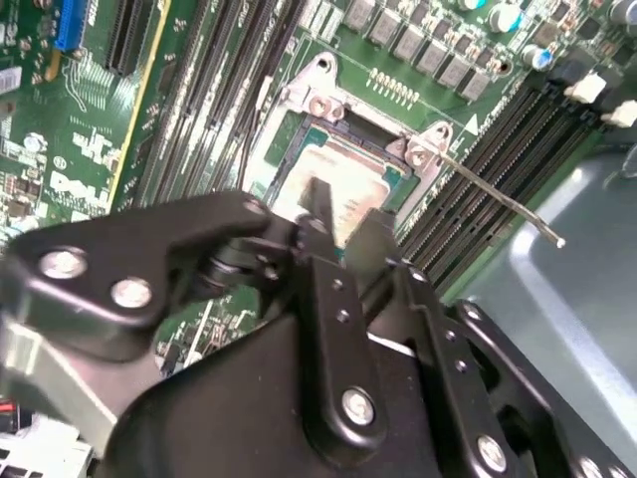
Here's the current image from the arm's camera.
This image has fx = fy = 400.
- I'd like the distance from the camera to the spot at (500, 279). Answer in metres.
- about 0.192 m
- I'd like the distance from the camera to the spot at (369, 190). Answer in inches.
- about 6.7 in
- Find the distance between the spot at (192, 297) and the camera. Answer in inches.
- about 4.0 in
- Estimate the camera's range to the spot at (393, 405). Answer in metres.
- about 0.075 m
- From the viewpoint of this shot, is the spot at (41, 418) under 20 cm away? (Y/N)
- N
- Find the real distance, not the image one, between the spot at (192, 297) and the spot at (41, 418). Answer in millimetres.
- about 215 mm
